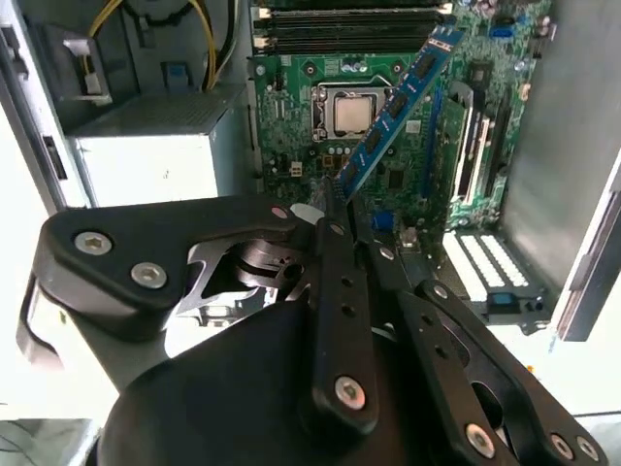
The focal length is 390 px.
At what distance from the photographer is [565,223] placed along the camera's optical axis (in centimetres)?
29.9

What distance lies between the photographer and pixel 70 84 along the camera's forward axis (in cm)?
20.5

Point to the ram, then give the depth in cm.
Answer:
[403,97], 15.7 cm

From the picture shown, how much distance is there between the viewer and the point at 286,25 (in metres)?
0.31

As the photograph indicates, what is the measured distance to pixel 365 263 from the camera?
0.12 metres

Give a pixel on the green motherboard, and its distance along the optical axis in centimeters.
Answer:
(292, 136), 36.3 centimeters

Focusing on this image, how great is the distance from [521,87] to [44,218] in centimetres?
38.1

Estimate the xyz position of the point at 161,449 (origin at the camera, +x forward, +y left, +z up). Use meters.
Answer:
(0.052, 0.020, -0.030)

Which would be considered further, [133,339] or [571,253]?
[571,253]

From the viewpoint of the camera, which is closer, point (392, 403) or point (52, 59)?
point (392, 403)

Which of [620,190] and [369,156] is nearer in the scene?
[369,156]

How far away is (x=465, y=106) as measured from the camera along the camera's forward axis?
28.5 cm

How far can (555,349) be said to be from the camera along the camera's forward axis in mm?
477

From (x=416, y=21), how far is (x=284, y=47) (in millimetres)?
108

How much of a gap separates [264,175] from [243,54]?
0.363 feet

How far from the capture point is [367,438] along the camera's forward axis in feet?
0.21

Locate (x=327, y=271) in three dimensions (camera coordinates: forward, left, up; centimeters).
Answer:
(9.8, -0.5, -1.1)

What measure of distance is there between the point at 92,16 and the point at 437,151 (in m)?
0.29

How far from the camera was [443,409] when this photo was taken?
0.228 ft
